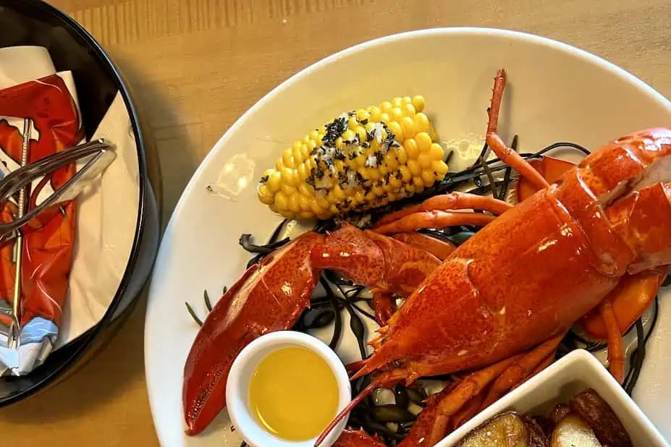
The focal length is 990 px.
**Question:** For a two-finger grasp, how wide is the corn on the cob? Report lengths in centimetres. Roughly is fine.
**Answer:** Approx. 5 centimetres.

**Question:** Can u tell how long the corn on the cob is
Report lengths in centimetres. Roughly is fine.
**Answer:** Approx. 9 centimetres.

